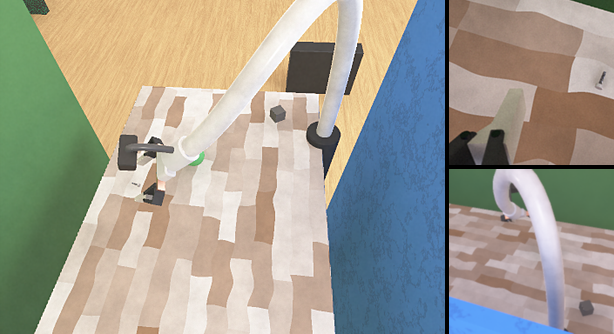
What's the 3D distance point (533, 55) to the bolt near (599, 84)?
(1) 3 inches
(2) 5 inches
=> 1
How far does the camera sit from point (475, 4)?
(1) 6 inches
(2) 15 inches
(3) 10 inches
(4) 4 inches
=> 3
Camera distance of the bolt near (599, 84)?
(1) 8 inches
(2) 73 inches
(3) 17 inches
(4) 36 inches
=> 1
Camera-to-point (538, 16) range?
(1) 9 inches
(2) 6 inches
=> 1
